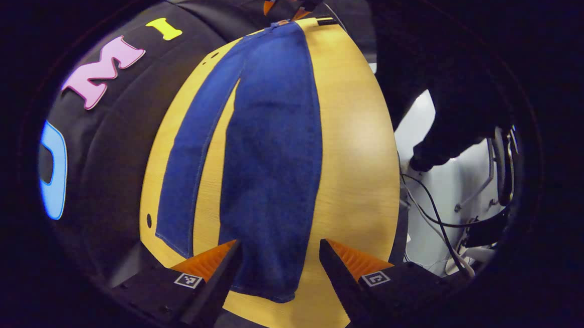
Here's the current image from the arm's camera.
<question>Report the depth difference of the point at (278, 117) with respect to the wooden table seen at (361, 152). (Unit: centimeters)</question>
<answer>5.7 centimeters</answer>
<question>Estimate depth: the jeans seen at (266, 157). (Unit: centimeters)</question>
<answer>23.3 centimeters</answer>
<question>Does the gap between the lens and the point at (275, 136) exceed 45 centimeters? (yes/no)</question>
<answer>no</answer>
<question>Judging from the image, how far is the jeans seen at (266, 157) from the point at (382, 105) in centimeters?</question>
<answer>20.0 centimeters</answer>
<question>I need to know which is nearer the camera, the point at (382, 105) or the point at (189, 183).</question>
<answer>the point at (382, 105)</answer>
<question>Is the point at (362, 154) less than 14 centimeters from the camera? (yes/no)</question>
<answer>no</answer>
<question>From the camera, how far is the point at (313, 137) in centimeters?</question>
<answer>22.0 centimeters</answer>
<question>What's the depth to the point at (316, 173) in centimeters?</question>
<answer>20.2 centimeters</answer>
